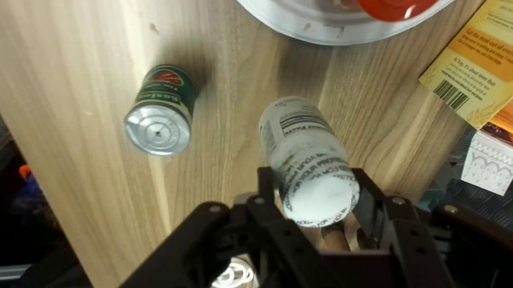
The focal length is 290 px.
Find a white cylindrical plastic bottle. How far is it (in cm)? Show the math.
Location: (305, 149)
Endpoints: (273, 172), (345, 148)
Span in pixels = √((345 − 273)² + (172 − 148)²) = 76 px
Actual span ≈ 4.2 cm
Depth = focal length × actual span / span in pixels = 290 × 4.2 / 76 = 16.0 cm
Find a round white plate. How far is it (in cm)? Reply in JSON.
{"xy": [302, 29], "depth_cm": 21.3}
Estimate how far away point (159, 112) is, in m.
0.196
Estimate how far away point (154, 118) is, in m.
0.198
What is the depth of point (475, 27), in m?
0.230
